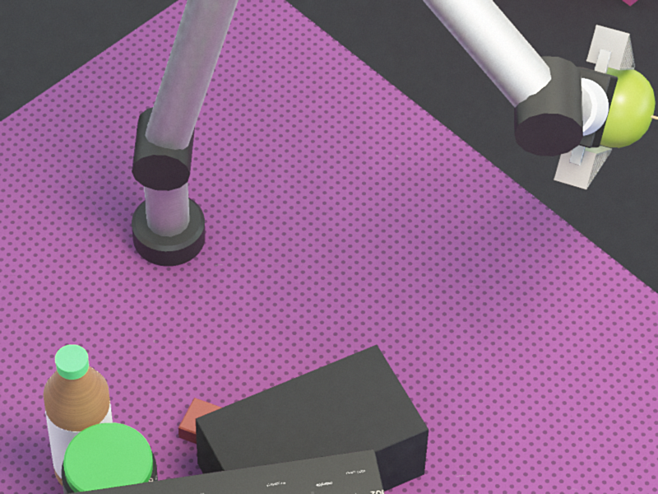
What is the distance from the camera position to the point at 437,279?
2.438 metres

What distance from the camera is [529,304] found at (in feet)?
7.944

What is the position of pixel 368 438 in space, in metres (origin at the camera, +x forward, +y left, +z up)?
(2.220, -0.038, -0.184)

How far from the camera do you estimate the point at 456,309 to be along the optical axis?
241.5cm

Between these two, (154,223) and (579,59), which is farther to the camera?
(579,59)

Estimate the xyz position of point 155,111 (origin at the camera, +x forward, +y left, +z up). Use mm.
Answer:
(2280, 172, 133)

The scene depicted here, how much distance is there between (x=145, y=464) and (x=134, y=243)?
1.201ft

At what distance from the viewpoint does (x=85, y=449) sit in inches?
84.78

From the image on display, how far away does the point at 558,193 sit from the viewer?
140.49 inches

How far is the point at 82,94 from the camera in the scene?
2.579 metres

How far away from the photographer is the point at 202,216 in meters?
2.441

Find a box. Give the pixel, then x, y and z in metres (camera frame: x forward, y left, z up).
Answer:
[321,421], at (2.230, 0.008, -0.169)

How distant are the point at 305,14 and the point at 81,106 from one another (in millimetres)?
1251

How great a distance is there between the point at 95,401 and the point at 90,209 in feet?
1.209

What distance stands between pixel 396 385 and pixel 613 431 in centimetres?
24.0

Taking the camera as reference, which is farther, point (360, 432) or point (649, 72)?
point (649, 72)

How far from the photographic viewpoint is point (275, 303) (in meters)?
2.416

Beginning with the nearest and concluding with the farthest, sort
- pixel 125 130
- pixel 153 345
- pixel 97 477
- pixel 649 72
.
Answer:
pixel 97 477 < pixel 153 345 < pixel 125 130 < pixel 649 72
